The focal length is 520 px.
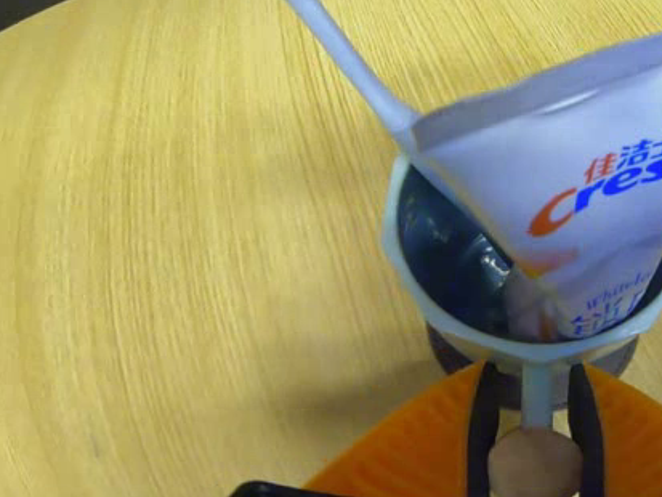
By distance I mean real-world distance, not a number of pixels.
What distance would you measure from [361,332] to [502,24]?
0.223 m

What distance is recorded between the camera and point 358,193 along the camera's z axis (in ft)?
0.825

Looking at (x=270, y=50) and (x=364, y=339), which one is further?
(x=270, y=50)

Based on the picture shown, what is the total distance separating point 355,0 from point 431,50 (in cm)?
7.6

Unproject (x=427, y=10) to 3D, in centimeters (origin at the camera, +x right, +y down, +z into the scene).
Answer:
(5.3, -17.1, 29.1)

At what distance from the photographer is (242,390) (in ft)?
0.738

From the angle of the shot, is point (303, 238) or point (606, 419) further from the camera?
point (303, 238)

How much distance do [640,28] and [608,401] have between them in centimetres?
27.9

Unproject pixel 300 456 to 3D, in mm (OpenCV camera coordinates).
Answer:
(-21, 102, 210)

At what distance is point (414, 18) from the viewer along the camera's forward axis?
290 mm

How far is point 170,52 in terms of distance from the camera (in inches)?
12.55

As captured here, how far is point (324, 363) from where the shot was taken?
221 mm

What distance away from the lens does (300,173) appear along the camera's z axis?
261mm

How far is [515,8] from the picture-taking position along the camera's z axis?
27.7 centimetres

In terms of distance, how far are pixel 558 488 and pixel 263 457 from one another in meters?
0.147

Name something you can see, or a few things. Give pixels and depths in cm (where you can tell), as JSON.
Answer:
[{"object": "wooden desktop", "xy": [114, 238], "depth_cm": 26.9}, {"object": "cup", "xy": [467, 262]}]

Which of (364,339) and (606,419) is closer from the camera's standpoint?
(606,419)

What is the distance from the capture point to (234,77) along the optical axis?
29.7cm
